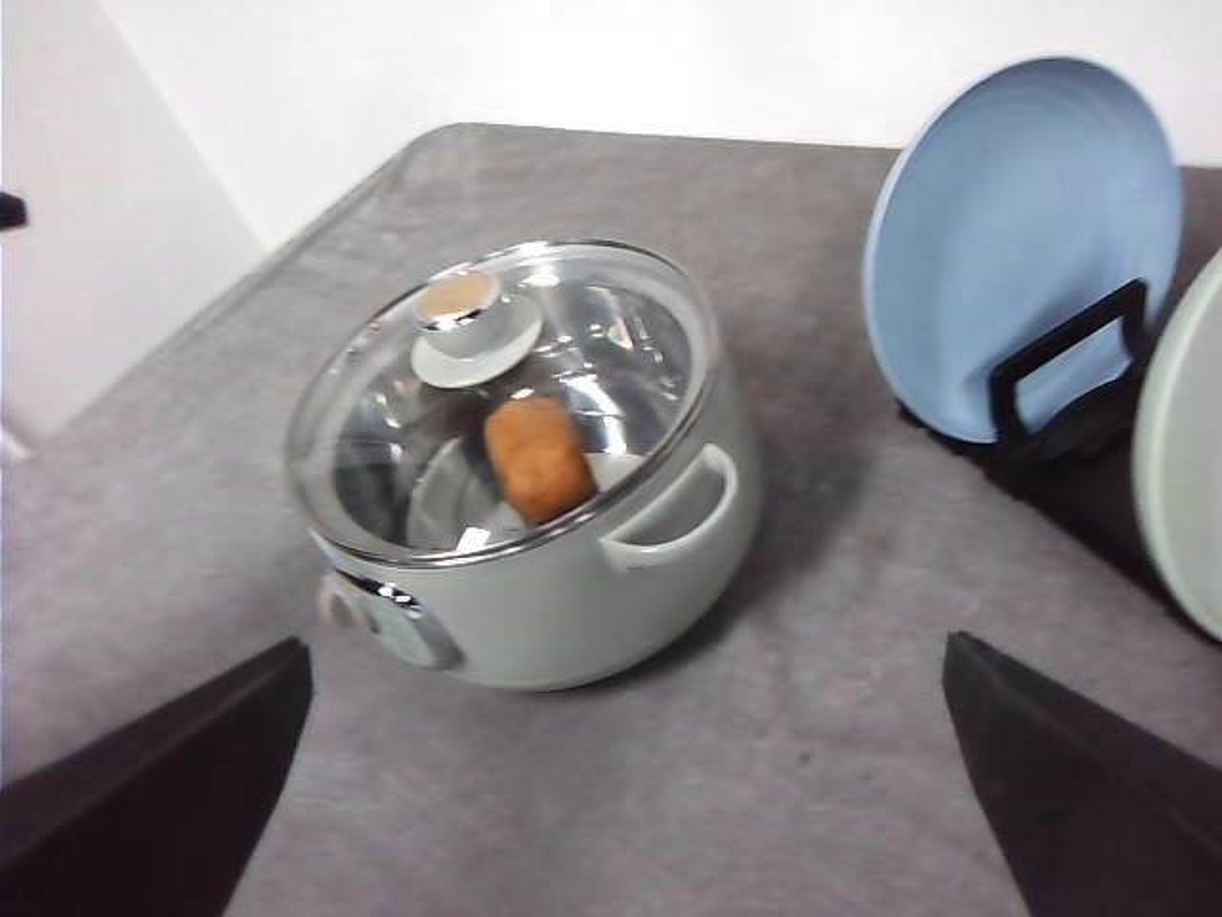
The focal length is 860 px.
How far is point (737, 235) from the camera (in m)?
0.728
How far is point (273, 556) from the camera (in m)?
0.617
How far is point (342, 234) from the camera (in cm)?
93.7
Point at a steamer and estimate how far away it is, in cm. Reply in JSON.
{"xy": [640, 608], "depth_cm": 41.3}
